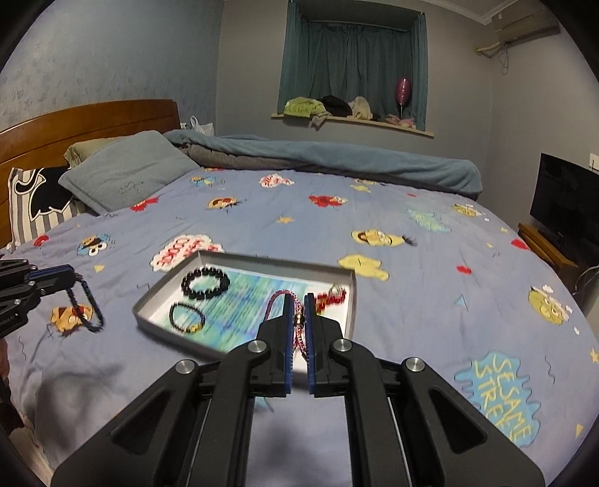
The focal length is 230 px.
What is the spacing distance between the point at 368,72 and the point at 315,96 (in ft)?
2.416

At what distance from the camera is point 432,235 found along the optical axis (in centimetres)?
54.4

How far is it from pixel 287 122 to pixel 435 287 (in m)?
2.185

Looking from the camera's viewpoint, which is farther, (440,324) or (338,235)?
(338,235)

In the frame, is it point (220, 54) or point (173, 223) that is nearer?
point (173, 223)

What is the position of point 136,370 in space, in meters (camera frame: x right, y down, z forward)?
(-0.203, 0.158, 0.207)

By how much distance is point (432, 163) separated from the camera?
96.5 cm

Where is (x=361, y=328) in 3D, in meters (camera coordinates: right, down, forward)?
(0.087, 0.112, 0.290)

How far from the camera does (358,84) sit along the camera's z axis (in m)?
2.172

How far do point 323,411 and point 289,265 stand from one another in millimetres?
239

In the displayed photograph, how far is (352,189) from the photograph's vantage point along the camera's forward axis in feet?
2.919

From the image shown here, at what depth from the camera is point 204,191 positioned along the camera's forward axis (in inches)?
32.58

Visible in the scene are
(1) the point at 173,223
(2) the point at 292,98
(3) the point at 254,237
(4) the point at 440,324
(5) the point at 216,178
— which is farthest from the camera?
(2) the point at 292,98

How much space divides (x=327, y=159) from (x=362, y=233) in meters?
0.676

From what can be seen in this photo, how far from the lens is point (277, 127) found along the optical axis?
83.49 inches

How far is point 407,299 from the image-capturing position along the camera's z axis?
337 mm

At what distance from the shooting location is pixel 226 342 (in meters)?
0.271

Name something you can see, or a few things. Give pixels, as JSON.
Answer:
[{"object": "black bead bracelet", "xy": [205, 283]}, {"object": "dark blue beaded bracelet", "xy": [87, 306]}]
